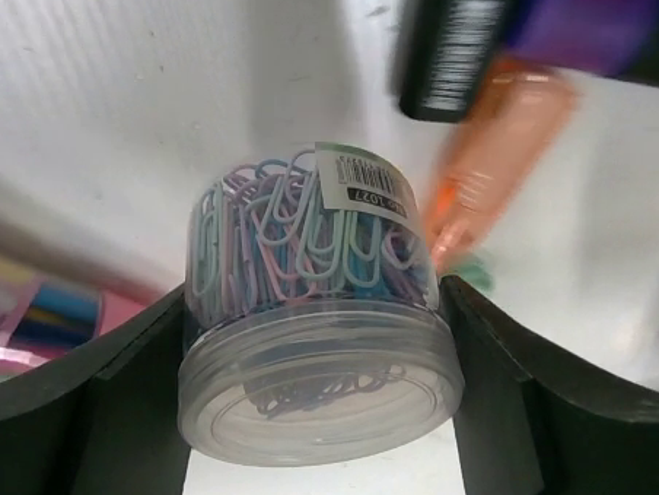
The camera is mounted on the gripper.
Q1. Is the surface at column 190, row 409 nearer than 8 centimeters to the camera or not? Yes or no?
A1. No.

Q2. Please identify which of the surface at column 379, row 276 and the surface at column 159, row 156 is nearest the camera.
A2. surface at column 379, row 276

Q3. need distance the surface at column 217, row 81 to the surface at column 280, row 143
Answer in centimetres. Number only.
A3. 2.8

